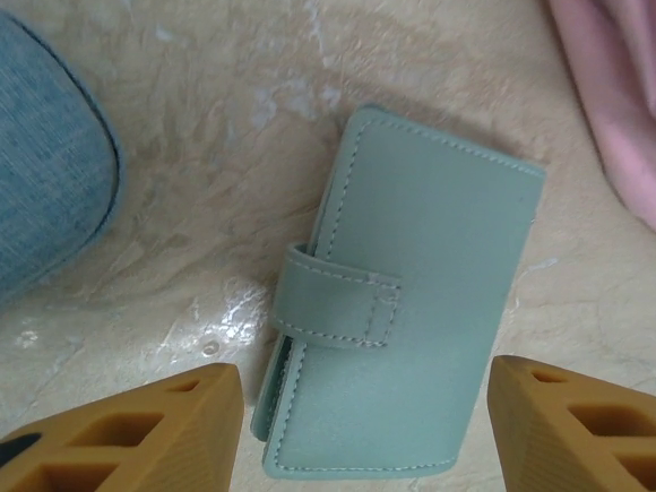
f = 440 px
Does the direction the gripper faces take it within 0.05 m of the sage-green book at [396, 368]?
yes
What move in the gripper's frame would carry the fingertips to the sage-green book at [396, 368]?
right by 0.009 m, down by 0.023 m, forward by 0.028 m
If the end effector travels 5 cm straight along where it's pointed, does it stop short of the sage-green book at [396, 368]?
no
